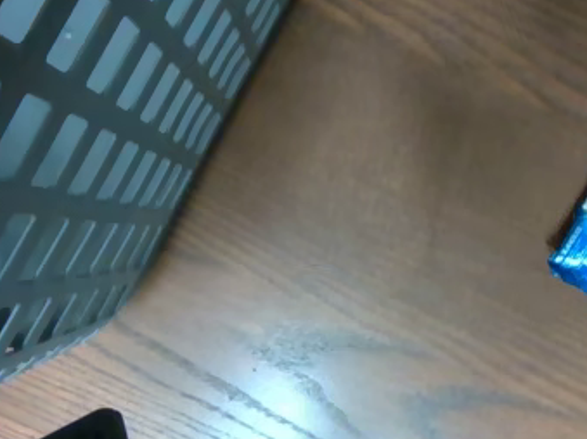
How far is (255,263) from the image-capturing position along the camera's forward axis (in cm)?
37.8

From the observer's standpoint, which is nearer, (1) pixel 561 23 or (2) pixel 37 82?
(2) pixel 37 82

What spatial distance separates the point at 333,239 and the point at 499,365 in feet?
0.447

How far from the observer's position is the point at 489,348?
34.7 cm

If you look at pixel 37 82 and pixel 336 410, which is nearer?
pixel 37 82

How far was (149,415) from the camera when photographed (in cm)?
38.1

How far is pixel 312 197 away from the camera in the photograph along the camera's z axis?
375mm

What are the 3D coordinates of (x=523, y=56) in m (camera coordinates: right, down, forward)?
(0.153, -0.110, 0.360)

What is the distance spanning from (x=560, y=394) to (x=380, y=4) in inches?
11.25

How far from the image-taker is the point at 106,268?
0.309 meters

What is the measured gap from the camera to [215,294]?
38.0 centimetres

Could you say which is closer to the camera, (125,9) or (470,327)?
(125,9)

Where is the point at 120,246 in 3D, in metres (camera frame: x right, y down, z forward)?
(-0.086, 0.014, 0.307)

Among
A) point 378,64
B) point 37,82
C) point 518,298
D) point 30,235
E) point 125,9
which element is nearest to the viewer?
point 37,82

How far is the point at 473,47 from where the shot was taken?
0.366m

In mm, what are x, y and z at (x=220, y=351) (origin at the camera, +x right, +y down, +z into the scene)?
(-46, 87, 377)

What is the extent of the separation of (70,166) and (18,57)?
6.2cm

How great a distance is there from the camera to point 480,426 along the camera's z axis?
1.129 ft

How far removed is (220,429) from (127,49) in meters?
0.258

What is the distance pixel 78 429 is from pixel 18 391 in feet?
1.130

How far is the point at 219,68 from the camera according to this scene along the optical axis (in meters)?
0.300

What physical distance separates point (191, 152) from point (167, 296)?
10.4cm

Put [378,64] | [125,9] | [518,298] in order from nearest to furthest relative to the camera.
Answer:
1. [125,9]
2. [518,298]
3. [378,64]
